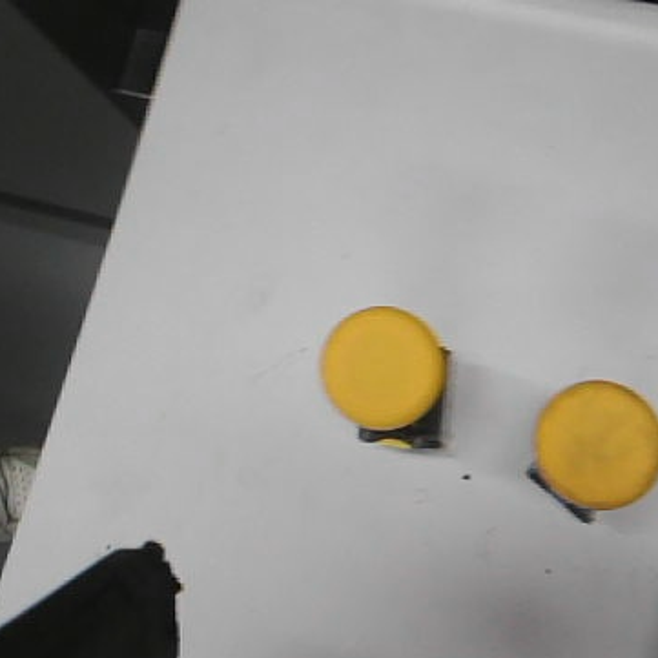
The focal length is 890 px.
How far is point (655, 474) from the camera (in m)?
0.261
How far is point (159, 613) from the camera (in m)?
0.115
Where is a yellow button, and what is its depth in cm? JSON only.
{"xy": [600, 445], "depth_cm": 26.2}
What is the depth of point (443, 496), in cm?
33.7
